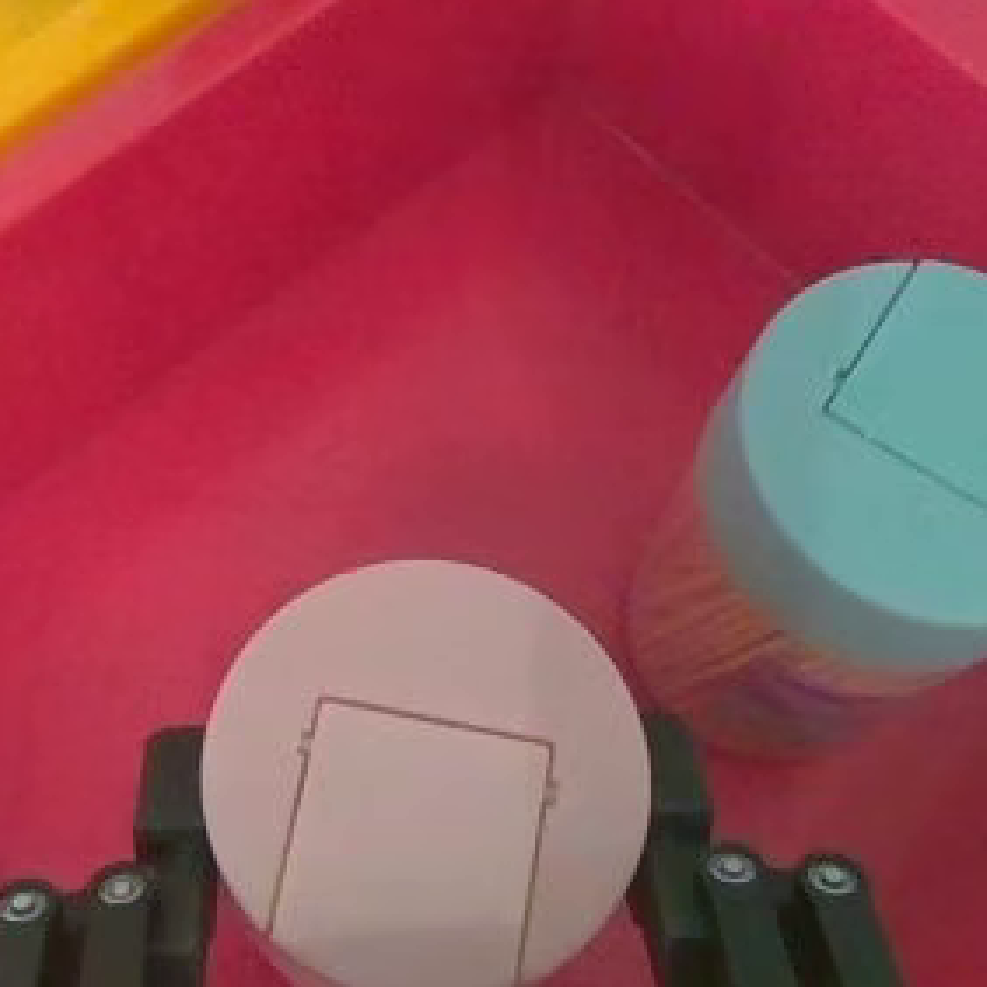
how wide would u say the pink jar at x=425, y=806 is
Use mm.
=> 49 mm
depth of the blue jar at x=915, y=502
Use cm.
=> 16 cm
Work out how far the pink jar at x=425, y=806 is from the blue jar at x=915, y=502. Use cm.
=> 7 cm
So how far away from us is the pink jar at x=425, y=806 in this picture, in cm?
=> 15 cm
